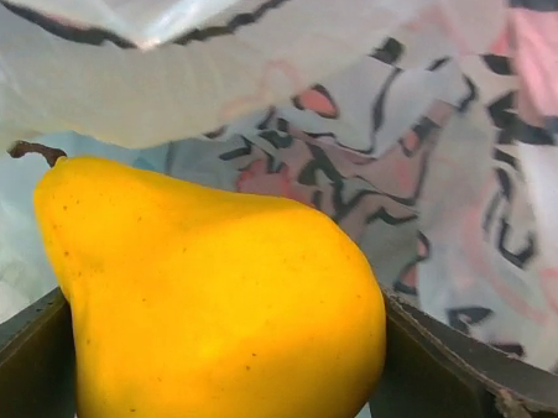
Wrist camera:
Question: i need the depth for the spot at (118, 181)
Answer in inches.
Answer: Roughly 5.0 inches from the viewpoint.

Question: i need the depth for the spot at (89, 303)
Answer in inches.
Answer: Roughly 4.2 inches from the viewpoint.

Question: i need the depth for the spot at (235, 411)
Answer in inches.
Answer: Roughly 3.7 inches from the viewpoint.

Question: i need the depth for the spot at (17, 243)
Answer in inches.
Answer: Roughly 9.0 inches from the viewpoint.

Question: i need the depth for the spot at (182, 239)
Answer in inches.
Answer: Roughly 4.4 inches from the viewpoint.

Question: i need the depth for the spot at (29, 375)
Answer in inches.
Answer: Roughly 3.7 inches from the viewpoint.

